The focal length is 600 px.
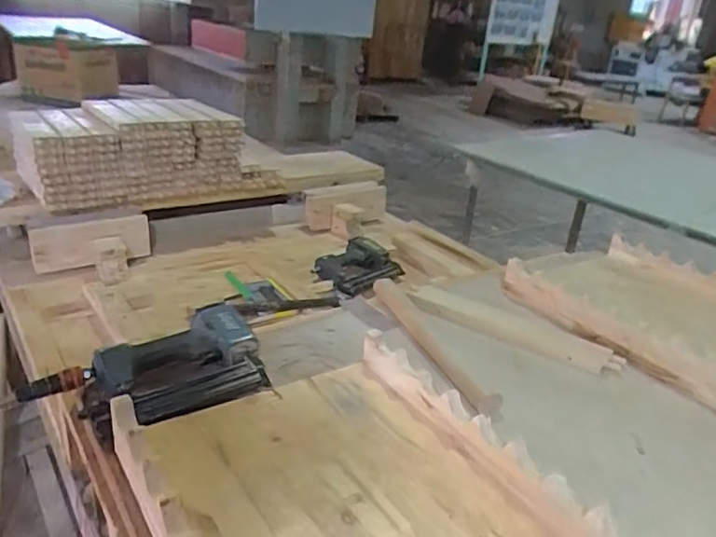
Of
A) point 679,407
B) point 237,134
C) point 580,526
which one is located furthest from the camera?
point 237,134

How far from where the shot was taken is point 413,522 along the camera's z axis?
58.0 cm

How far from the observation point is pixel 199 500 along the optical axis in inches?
22.65

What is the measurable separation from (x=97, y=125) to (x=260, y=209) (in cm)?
48.8

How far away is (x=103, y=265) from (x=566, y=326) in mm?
945

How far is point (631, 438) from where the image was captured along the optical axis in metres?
0.755

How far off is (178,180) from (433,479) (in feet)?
3.214

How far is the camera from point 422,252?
158.4 centimetres

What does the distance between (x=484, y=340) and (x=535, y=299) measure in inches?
6.56

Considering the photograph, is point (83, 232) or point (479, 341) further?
point (83, 232)

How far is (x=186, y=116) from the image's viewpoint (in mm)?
1396

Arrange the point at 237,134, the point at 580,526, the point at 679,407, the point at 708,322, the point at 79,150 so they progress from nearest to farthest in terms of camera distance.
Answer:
the point at 580,526 → the point at 679,407 → the point at 708,322 → the point at 79,150 → the point at 237,134

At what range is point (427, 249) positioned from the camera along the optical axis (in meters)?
1.609

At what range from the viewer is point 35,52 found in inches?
73.95

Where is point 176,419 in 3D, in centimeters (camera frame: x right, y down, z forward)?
(-20.7, 17.3, 68.5)

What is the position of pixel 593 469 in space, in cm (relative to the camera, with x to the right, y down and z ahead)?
(27.2, 23.2, 69.0)

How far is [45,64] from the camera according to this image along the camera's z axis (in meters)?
1.897

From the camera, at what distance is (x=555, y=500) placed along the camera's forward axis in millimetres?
575

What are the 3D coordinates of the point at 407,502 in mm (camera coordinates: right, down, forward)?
(50, 236, 605)

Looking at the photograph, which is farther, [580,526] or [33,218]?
[33,218]

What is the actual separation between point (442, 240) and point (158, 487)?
4.075 ft

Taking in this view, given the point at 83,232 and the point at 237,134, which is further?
the point at 237,134

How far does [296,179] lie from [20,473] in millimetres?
1106
